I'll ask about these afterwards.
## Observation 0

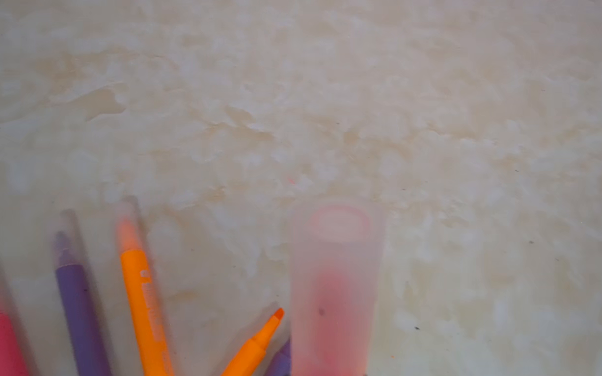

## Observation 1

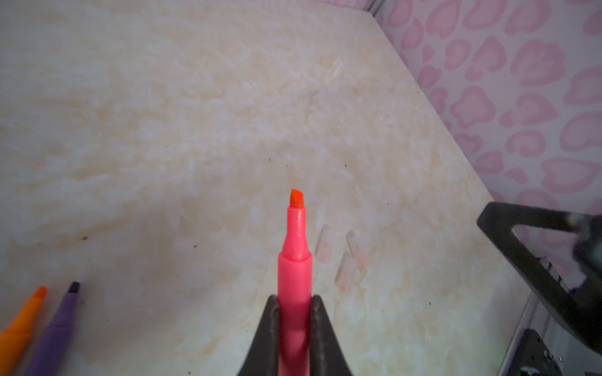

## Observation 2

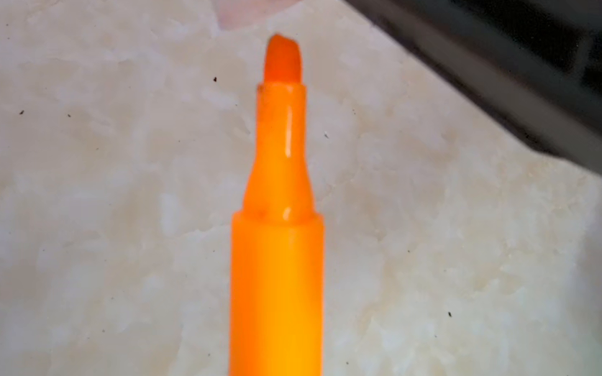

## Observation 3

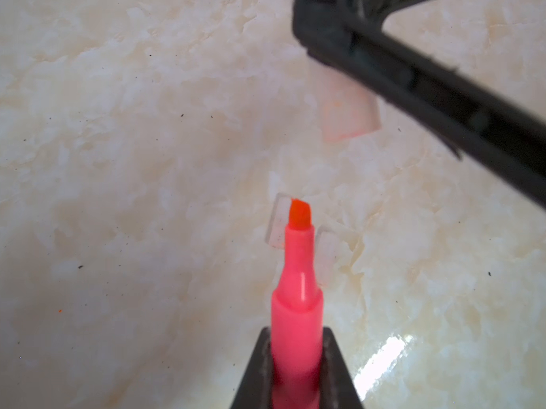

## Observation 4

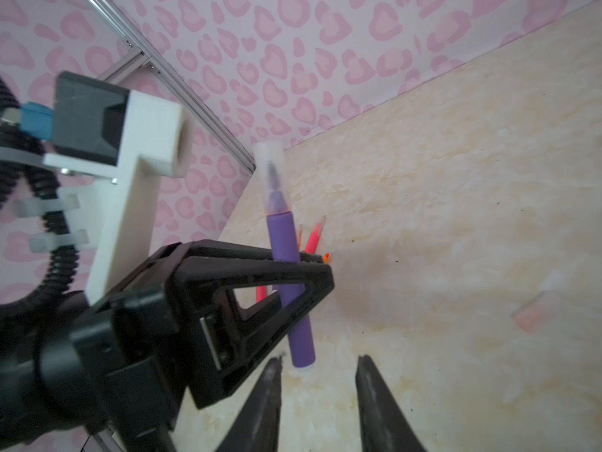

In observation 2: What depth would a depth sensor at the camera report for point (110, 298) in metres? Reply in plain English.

Around 0.239 meters.

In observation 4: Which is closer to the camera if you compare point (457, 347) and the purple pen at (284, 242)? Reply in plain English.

Closer: the purple pen at (284, 242)

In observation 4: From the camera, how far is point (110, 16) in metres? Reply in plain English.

About 0.645 meters from the camera.

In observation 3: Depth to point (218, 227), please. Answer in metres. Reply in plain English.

0.208 meters, roughly.

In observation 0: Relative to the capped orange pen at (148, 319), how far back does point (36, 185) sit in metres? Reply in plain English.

Point (36, 185) sits 0.046 meters further back.

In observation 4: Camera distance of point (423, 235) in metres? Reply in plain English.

Somewhere near 0.312 meters.

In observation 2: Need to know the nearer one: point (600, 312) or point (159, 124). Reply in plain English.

That would be point (159, 124).

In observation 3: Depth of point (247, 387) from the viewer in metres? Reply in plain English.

I'd say 0.064 meters.

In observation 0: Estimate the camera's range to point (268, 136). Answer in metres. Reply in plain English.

The depth is 0.289 meters.

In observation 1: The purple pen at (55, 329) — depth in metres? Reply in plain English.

0.141 meters.

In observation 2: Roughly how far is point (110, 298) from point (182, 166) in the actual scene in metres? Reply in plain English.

approx 0.084 meters

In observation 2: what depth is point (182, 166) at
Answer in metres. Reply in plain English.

About 0.288 meters.

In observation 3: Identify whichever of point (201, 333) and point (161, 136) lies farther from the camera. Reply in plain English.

The farther one is point (161, 136).

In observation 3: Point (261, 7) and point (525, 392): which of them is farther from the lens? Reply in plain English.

It's point (261, 7).

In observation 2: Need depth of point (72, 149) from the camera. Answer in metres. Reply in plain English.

That's 0.262 meters.

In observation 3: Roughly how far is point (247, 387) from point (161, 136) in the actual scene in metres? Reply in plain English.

About 0.204 meters.

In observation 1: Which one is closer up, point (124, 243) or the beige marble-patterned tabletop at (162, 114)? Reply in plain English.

The nearer one is point (124, 243).

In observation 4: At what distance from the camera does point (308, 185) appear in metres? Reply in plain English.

Approximately 0.566 meters.

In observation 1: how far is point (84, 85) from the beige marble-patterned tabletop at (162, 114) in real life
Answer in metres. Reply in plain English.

The distance is about 0.073 meters.

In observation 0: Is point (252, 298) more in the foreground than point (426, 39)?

Yes

